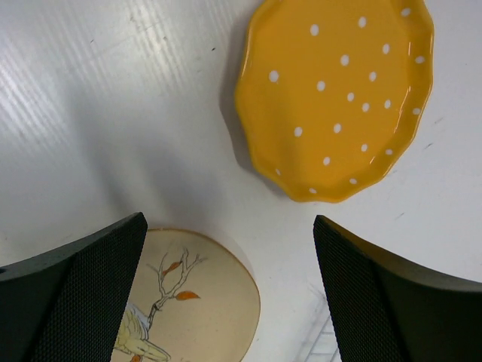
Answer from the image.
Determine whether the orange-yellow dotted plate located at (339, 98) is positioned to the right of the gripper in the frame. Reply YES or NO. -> YES
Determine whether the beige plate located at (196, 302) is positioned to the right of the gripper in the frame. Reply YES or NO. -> NO
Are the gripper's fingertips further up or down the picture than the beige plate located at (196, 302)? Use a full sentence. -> In the picture, the gripper's fingertips appear further up.
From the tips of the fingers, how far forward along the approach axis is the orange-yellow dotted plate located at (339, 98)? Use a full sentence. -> Along the tool axis, the orange-yellow dotted plate located at (339, 98) sits beyond the tool tip by 0.131 meters.
